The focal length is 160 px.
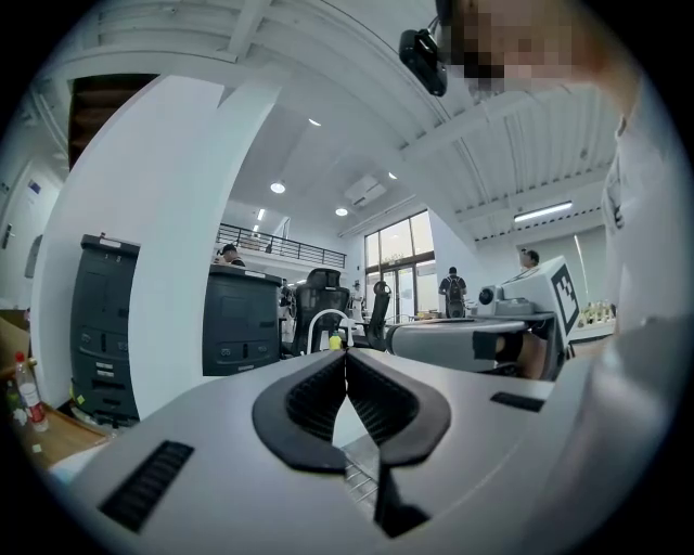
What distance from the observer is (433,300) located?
4.75 meters

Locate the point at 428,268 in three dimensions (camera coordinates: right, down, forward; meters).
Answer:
(2.788, -0.151, 5.012)

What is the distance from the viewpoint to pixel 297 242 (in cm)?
620.4

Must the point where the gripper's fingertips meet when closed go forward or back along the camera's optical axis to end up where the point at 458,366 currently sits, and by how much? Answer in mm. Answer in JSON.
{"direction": "back", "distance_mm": 21}

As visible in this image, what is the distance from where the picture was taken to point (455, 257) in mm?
4146

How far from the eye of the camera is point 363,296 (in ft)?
21.72

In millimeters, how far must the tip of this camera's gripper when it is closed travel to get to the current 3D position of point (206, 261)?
673

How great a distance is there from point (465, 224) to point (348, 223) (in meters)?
4.84

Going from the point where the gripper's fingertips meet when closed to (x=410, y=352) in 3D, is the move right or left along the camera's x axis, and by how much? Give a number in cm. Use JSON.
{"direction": "right", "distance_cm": 3.8}

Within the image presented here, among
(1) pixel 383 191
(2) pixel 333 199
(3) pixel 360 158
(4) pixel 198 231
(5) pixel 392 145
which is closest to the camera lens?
(4) pixel 198 231

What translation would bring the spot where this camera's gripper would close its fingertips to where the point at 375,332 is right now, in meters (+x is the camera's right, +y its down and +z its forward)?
(0.318, 0.559, 1.496)

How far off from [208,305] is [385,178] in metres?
5.34

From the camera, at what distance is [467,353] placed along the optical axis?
88 millimetres

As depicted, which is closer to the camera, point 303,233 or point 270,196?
point 270,196

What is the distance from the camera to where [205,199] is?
1.408 ft

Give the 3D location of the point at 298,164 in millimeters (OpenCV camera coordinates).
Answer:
(-1319, -3182, 4175)

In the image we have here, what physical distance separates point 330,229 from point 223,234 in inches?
165.73

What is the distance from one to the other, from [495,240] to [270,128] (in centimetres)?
637.2

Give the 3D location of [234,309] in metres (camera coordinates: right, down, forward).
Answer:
(-0.609, 0.205, 0.803)

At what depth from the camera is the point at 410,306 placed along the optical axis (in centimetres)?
534.1

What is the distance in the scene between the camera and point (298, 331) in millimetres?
1204

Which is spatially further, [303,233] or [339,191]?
[303,233]

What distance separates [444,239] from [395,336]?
538.6 centimetres

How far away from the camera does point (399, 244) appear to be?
19.390ft

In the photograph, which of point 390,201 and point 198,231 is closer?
point 198,231

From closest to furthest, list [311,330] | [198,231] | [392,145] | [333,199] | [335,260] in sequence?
[198,231] < [311,330] < [392,145] < [333,199] < [335,260]

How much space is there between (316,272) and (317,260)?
17.955ft
